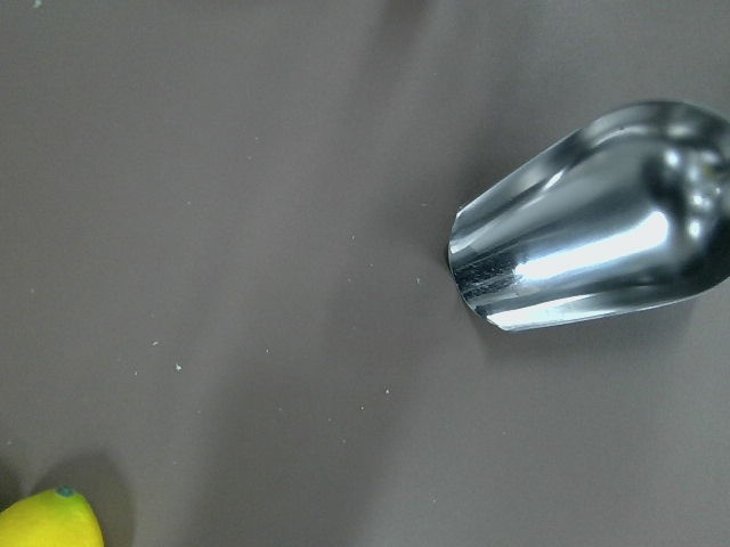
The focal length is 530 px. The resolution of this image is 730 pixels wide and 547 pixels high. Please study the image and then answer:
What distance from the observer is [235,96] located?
314 millimetres

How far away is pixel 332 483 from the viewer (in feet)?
0.938

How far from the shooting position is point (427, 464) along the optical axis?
0.283 meters

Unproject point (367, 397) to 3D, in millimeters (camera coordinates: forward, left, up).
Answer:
(289, -1, -69)

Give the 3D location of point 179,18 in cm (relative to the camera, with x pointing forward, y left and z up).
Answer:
(32.2, 11.4, 15.5)

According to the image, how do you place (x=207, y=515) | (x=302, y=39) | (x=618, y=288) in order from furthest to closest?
(x=302, y=39)
(x=207, y=515)
(x=618, y=288)

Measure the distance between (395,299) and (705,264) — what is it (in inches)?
6.08

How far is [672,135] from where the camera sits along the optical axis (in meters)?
0.260

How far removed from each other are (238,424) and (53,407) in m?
0.110

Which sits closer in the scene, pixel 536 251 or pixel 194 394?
pixel 536 251

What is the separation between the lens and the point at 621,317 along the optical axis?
0.282 meters

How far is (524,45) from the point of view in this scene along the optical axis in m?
0.303

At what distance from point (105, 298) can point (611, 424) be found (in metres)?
0.290

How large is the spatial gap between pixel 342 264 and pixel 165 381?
12.0 cm

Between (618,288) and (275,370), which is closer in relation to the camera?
(618,288)

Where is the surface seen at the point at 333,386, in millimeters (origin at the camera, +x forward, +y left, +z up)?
(291, 18, -64)

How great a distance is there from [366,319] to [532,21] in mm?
197

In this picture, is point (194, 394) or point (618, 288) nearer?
point (618, 288)

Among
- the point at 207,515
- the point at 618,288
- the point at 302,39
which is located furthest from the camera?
the point at 302,39

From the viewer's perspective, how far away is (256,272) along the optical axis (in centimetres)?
30.1

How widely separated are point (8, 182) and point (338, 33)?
0.719 feet

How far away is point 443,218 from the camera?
11.66 inches

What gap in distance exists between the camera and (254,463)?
0.953ft
